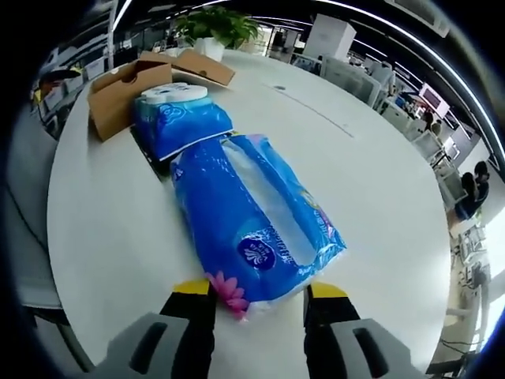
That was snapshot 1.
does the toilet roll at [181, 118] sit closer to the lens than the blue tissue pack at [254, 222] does No.
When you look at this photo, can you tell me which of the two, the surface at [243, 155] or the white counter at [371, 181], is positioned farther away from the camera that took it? My answer is the white counter at [371, 181].
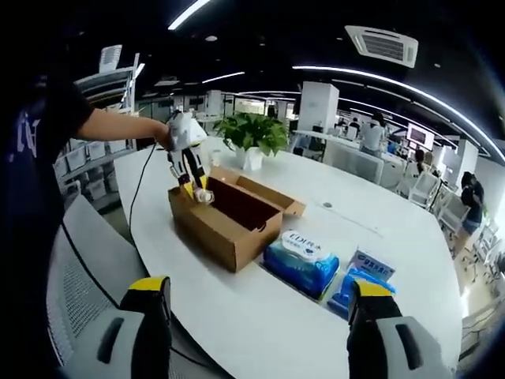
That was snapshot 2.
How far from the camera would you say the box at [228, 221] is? That's 472 millimetres.
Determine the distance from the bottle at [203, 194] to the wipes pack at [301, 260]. Best guess: 260 millimetres.
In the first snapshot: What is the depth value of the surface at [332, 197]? I'd estimate 194 millimetres.
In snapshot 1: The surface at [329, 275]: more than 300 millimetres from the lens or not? No.
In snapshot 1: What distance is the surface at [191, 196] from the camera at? It's about 104 millimetres away.
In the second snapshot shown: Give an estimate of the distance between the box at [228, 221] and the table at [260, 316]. Around 284 millimetres.
